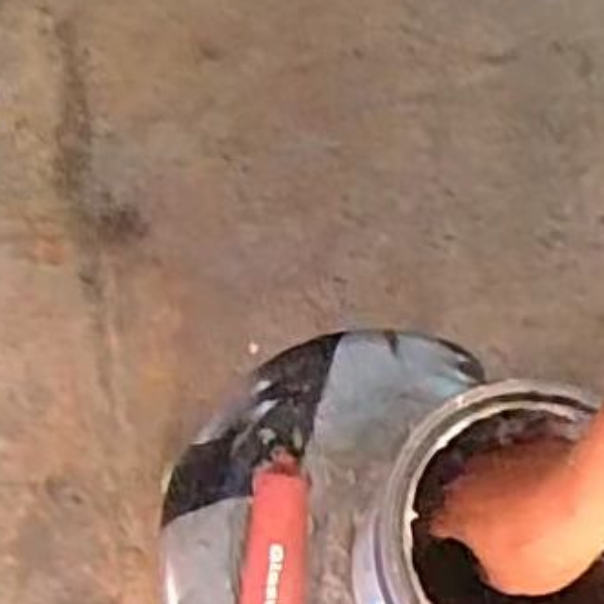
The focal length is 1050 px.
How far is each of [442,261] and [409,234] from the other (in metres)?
0.051

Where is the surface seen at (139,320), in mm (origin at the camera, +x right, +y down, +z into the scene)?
(-193, 21, 1246)

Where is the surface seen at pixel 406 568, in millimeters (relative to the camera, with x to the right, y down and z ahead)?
(52, 135, 566)

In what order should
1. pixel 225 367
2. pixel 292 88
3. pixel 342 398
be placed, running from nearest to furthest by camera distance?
pixel 342 398 → pixel 225 367 → pixel 292 88

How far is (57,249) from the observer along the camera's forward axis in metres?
1.273

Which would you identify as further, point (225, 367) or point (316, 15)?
point (316, 15)

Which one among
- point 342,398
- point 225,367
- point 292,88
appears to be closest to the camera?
point 342,398

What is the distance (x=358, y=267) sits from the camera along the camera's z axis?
4.217 feet

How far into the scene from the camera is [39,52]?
134.3cm

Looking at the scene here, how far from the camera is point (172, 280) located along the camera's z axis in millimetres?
1271

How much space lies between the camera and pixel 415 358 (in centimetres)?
80.8

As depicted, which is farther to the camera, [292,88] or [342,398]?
[292,88]

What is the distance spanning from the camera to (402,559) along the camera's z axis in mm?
566

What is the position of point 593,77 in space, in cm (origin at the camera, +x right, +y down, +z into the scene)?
(38.0, -29.6, 140.3)

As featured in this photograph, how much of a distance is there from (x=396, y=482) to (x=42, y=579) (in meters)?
0.703

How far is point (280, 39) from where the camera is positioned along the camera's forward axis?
1.376 metres

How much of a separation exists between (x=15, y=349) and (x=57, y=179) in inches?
8.96

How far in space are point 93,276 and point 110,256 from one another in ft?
0.106

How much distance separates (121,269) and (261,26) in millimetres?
385

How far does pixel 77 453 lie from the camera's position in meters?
1.187

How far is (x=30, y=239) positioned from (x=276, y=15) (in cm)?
44.5

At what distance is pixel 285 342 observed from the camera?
125.0 cm
